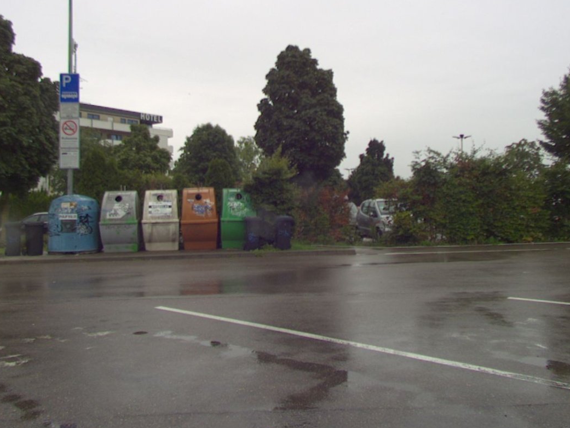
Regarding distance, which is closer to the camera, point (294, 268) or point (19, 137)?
point (294, 268)

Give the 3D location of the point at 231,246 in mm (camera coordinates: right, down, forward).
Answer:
(-1527, 887, 15319)

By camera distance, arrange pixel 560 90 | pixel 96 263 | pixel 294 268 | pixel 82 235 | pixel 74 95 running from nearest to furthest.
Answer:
1. pixel 294 268
2. pixel 96 263
3. pixel 82 235
4. pixel 74 95
5. pixel 560 90

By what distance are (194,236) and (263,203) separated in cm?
211

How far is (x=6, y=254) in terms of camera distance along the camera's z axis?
14.6 metres

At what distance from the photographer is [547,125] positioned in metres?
18.6

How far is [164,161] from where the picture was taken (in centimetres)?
3163

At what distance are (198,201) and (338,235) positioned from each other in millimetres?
5030

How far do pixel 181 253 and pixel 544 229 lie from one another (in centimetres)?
1100

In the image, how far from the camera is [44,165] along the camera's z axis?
18.1 meters

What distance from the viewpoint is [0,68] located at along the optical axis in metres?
17.2

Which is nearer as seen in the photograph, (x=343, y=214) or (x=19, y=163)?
(x=19, y=163)

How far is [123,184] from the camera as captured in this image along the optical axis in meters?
16.6

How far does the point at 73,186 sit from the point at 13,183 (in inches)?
1153

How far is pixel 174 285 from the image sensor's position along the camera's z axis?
48.6ft

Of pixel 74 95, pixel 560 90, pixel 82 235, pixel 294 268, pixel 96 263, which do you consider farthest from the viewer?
pixel 560 90

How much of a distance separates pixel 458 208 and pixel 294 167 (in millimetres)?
5096

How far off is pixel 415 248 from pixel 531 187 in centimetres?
427

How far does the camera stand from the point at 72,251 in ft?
48.0

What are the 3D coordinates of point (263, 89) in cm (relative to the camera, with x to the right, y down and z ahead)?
(-82, -447, 2009)

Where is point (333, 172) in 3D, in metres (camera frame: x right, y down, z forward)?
(1.72, -1.44, 19.82)

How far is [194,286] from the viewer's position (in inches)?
589

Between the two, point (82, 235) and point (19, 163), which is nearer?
point (82, 235)
